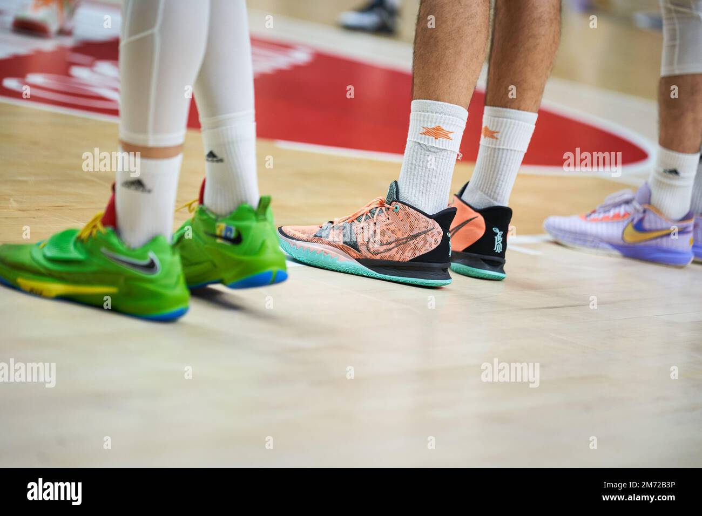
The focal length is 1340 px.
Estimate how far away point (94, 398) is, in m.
1.706
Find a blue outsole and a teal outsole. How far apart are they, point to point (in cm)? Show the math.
Blue outsole: at (250, 280), depth ≈ 199.9 cm
Teal outsole: at (350, 266), depth ≈ 231.9 cm
Difference across the image ≈ 15.0 cm
Depth difference = 231.9 − 199.9 = 32.0 cm
Distance = √(difference across the image² + depth difference²) = √(15.0² + 32.0²) = 35.3 cm
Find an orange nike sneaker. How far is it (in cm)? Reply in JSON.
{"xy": [379, 243], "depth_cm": 229.4}
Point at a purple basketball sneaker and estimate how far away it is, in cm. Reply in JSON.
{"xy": [627, 229], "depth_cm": 277.3}
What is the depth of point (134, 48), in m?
1.878
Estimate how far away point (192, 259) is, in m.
2.055
